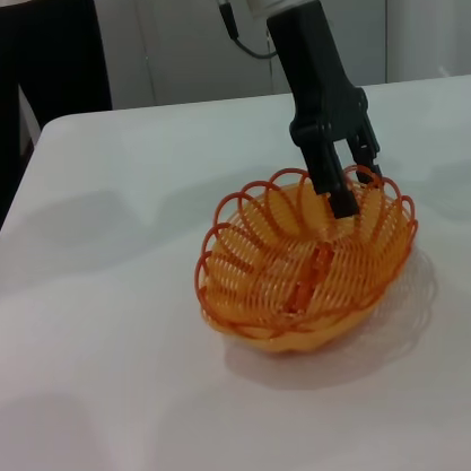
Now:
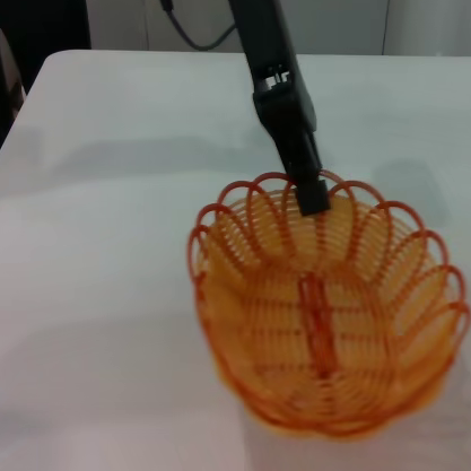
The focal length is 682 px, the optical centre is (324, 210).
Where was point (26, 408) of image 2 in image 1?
out of view
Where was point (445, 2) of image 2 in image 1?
[442, 18]
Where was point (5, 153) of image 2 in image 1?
[9, 228]
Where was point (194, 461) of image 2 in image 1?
out of view
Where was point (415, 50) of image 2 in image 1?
[417, 68]
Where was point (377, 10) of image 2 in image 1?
[376, 32]
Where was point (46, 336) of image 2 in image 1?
[58, 418]
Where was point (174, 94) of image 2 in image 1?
[174, 147]
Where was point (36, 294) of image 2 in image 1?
[46, 374]
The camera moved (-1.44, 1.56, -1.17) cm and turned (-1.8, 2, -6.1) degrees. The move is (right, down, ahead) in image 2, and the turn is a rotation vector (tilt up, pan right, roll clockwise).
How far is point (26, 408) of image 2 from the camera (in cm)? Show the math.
Match in image 1: out of view, so can't triangulate
Depth by eye ≈ 36.0 cm
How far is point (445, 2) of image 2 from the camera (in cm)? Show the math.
Match in image 1: (442, 18)
Lens distortion: small
With the camera's turn undone = (442, 18) rotated by (1.8, -2, 6.1) degrees = (440, 8)
Parallax in y = 8 − 2 = 6 px, too small to triangulate
Depth by eye ≈ 150.0 cm
